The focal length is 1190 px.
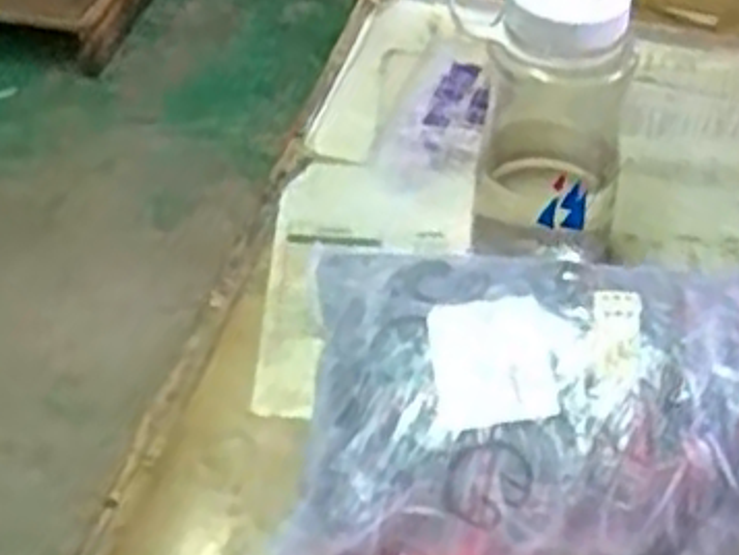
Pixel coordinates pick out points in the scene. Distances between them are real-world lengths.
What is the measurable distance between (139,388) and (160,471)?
53.35 inches

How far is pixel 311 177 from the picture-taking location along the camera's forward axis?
2.580ft

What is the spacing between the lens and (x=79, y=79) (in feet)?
7.284

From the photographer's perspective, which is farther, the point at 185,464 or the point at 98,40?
the point at 98,40

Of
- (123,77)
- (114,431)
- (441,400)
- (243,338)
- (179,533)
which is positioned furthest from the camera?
(123,77)

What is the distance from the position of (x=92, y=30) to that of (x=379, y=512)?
1.974 metres

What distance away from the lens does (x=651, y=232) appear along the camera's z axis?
755 millimetres

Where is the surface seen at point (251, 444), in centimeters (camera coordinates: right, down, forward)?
(-6.0, 8.5, 62.4)

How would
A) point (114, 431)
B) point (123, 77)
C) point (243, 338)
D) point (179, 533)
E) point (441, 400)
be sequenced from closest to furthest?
point (441, 400), point (179, 533), point (243, 338), point (114, 431), point (123, 77)

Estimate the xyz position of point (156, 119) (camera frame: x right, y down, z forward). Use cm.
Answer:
(-38.1, -28.6, 217.5)

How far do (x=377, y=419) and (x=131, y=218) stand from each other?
163.2 cm

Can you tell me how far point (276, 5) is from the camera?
7.803ft

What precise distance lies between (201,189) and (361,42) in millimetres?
1212

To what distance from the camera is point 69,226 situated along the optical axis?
6.904 feet

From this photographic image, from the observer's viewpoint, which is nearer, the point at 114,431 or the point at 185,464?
the point at 185,464

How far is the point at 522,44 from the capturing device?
609mm

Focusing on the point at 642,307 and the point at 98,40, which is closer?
the point at 642,307

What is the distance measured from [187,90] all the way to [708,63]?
1.452 meters

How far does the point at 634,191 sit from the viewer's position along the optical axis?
0.772 m

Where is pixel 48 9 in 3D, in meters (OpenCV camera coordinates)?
(-0.571, -0.481, 2.172)

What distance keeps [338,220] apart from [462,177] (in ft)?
0.284

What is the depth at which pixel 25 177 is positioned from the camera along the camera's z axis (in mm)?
2137

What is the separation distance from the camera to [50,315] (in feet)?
6.685
